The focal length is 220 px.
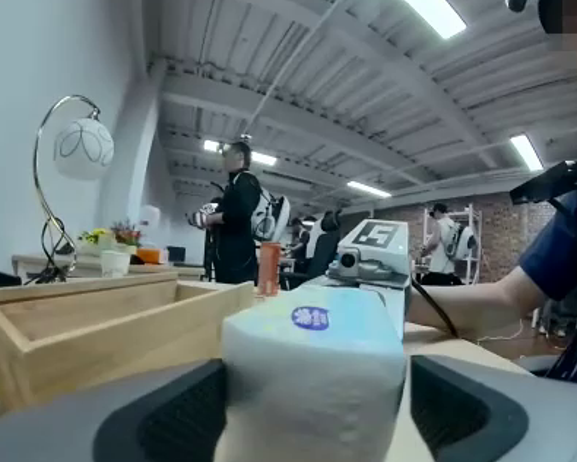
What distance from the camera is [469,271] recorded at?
308.2 cm

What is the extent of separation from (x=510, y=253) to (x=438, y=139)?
2.41 metres

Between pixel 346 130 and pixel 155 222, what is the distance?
3.06 m

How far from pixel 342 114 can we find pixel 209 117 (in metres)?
2.07

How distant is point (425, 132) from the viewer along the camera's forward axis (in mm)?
3001

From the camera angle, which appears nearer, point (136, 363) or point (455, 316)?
point (136, 363)

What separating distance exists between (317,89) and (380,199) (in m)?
3.13

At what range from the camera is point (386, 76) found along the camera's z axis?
2158 millimetres

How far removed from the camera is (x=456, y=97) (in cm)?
209.6

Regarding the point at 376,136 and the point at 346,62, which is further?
the point at 376,136

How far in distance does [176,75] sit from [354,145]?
8.854 ft

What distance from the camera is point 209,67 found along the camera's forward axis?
7.681ft

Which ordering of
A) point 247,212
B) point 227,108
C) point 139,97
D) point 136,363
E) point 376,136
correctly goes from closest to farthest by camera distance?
point 136,363, point 247,212, point 139,97, point 227,108, point 376,136

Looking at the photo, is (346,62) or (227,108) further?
(227,108)

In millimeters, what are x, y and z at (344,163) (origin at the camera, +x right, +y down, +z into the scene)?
(1103, -1399, 4344)

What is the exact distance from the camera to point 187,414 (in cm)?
5.2

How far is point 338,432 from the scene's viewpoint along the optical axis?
0.06 meters

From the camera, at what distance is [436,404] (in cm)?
5.2

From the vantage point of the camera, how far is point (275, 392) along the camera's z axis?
6.2 centimetres

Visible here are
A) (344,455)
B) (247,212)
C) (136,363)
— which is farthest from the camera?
(247,212)

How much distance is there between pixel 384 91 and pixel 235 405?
3.18 metres

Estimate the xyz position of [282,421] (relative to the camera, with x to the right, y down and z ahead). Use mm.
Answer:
(-4, 66, 60)

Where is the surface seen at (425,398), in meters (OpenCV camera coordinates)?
(0.050, 0.061, 0.058)
